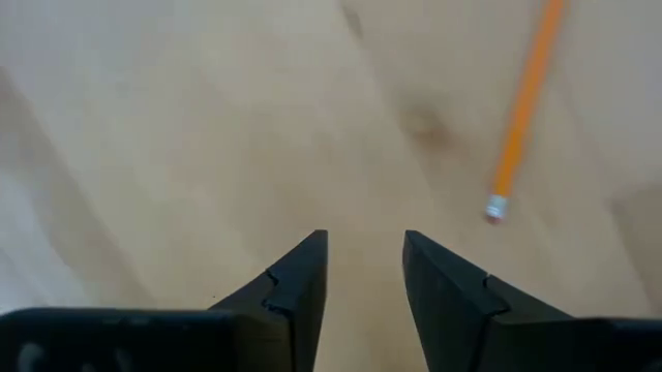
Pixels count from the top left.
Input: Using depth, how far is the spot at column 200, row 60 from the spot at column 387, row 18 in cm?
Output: 12.7
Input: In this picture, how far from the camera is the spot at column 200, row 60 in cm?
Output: 22.6
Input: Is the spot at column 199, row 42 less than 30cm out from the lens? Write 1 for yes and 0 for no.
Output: 1
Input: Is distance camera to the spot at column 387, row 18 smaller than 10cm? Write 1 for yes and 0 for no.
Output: 0
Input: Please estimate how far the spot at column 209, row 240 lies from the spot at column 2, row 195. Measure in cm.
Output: 17.5
